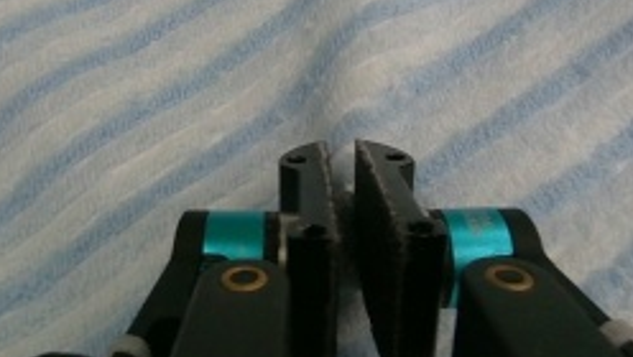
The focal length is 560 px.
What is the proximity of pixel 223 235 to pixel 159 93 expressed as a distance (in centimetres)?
8.6

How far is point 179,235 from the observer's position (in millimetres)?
84

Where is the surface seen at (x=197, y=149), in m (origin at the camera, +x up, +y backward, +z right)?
(0.008, -0.150, -0.032)

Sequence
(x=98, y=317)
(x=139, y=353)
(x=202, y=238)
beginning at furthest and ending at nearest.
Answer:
(x=98, y=317) → (x=202, y=238) → (x=139, y=353)

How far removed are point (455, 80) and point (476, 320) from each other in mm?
100

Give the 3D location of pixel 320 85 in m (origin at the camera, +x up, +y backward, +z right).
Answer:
(0.026, -0.154, 0.001)

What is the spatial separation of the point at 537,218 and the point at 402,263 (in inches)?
2.95

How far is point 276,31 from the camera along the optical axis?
0.17 metres

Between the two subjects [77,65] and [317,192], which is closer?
[317,192]

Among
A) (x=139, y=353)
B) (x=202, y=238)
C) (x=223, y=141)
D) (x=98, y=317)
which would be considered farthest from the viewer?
(x=223, y=141)

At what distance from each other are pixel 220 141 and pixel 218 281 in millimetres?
88

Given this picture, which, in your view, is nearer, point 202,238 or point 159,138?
point 202,238

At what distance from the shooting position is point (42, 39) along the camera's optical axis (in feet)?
0.53

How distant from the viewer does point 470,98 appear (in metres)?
0.15

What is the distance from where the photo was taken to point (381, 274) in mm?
86

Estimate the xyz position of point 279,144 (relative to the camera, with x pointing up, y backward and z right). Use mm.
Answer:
(9, -150, -10)

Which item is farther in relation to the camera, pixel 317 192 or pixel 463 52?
pixel 463 52

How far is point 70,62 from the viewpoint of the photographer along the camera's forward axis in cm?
16.0

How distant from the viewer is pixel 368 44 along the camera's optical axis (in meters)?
0.15

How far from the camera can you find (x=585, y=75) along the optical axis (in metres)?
0.15

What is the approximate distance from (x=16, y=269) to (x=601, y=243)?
5.68 inches

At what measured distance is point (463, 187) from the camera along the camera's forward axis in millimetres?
142
